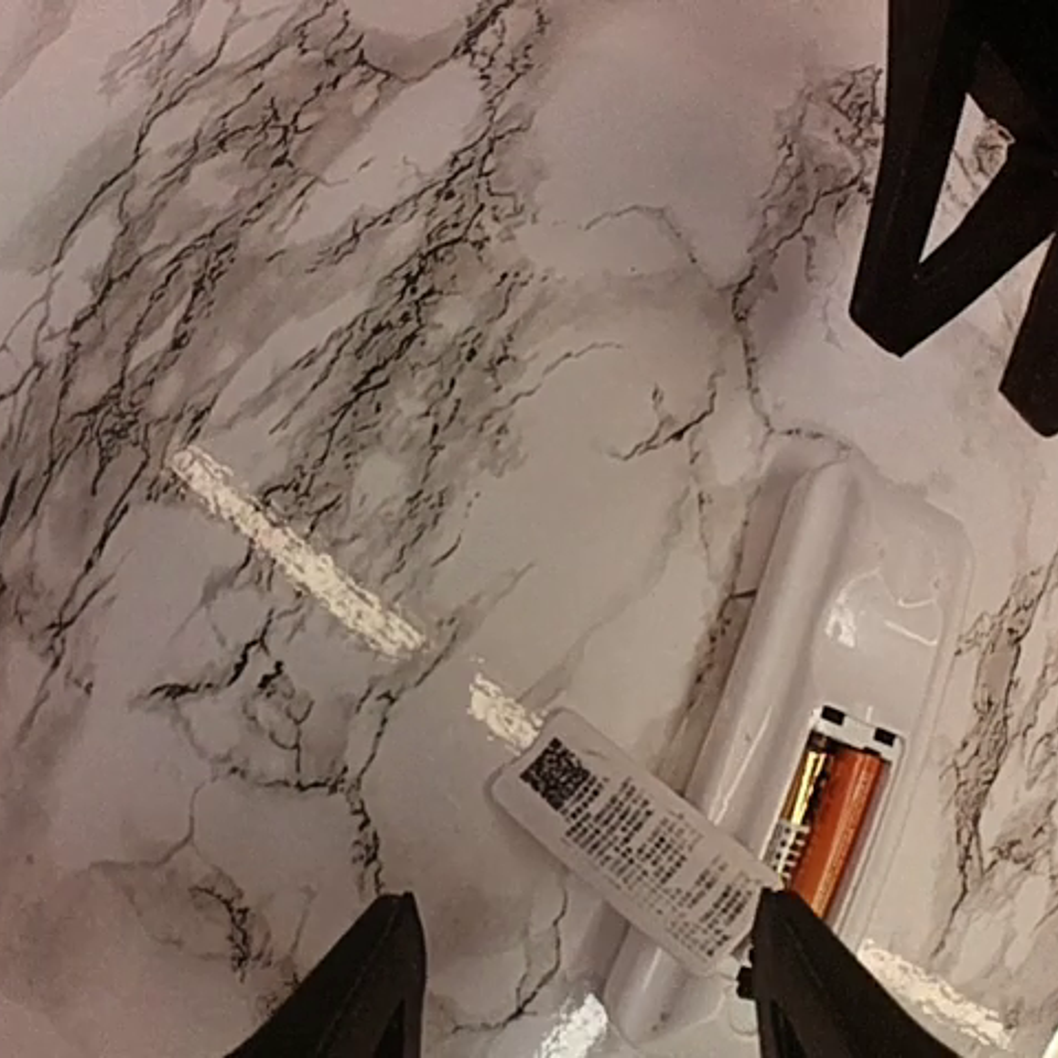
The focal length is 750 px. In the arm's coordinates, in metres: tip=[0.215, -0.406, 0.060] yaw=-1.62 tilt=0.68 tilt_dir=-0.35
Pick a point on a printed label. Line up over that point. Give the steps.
Printed label: at (642, 847)
Going straight down, the gripper lands at: (533, 864)
Gap right in the picture ~ 0.018 m
Gap up in the picture ~ 0.005 m
Picture right, in the arm's axes = (cos(yaw), sin(yaw)) = (cos(-1.62), sin(-1.62)) = (-0.049, -0.999)
Picture up, in the arm's axes = (-sin(yaw), cos(yaw)) = (0.999, -0.049)
Move = gap right * picture right + gap up * picture up = 0.018 * (-0.049, -0.999) + 0.005 * (0.999, -0.049) = (0.004, -0.018) m
Target = tip + move = (0.215, -0.406) + (0.004, -0.018) = (0.219, -0.424) m
Length of the move = sqrt(0.004**2 + (-0.018)**2) = 0.018 m
Lined up already (within 0.02 m)? 0.018 < 0.02, so yes
